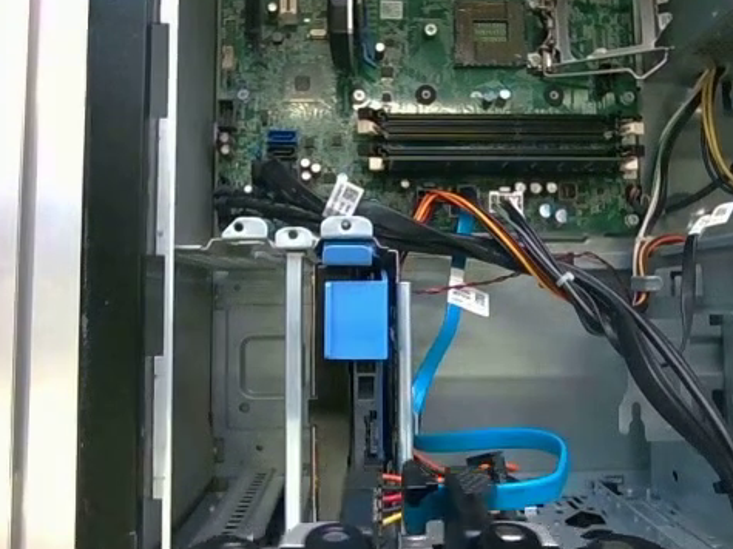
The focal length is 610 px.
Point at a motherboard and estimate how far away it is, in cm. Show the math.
Location: (405, 20)
Edge pixels: (219, 59), (625, 59)
Size in the image = 625 - 219 = 406 px
Physical size ≈ 23.4 cm
Depth = focal length · physical size / size in the image = 610 · 23.4 / 406 = 35.2 cm
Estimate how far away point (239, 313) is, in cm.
35.8
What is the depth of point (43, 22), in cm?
37.2
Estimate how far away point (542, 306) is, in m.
0.368
